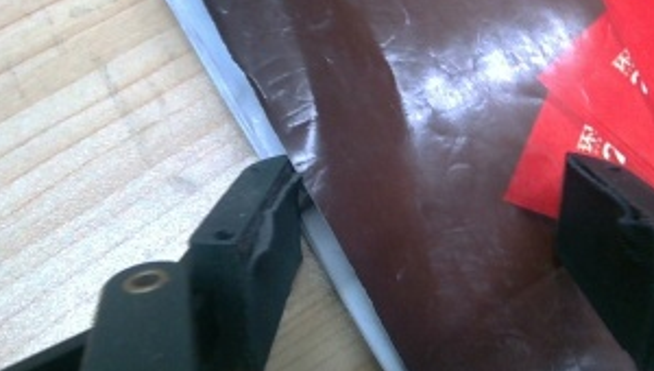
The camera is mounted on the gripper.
Work out how far the point at (317, 25) is from the camera's viewpoint.

Depth: 107 millimetres.

What distance separates the point at (120, 57) from the camera?

127 millimetres from the camera.

Which one is deeper in the image, the point at (44, 51) or the point at (580, 44)?

The point at (44, 51) is deeper.

Where along the depth axis is the point at (402, 3), counting from the camera?

110 millimetres from the camera.

What distance separates the point at (68, 293) from the camera?

Approximately 114 millimetres.

